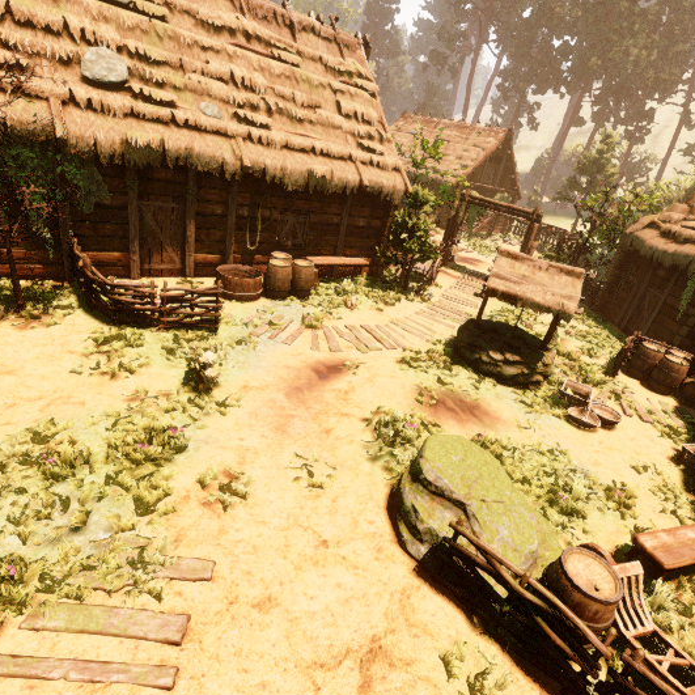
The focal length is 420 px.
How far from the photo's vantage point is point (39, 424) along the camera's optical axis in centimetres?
615

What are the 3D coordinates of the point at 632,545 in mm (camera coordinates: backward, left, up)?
(-6165, -4405, -3052)

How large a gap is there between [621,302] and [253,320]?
52.7 ft

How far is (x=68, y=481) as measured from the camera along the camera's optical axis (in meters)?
5.32

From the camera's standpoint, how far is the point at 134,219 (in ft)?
36.2

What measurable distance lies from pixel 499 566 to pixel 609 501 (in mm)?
3816

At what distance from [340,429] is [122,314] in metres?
5.57

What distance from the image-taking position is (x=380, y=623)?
15.1 ft

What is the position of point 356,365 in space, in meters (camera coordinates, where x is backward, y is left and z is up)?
(-9.58, -0.23, -0.43)

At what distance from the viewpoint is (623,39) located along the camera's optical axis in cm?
4502

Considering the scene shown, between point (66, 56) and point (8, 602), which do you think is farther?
point (66, 56)

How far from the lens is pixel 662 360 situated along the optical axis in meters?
11.6

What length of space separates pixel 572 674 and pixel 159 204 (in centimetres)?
1240

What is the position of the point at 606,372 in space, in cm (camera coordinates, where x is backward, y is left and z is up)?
(-1228, -787, -77)

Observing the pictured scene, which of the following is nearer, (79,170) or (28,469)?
(28,469)

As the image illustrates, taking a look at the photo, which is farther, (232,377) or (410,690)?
(232,377)

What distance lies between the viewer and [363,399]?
8457mm

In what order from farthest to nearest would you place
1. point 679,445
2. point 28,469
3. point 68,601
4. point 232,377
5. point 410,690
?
point 679,445
point 232,377
point 28,469
point 68,601
point 410,690

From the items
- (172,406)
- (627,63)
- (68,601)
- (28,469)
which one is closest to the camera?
(68,601)

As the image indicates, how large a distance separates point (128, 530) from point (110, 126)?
8969 mm

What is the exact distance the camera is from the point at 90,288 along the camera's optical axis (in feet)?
29.9

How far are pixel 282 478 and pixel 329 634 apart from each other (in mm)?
2242

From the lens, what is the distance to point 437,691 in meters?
4.01
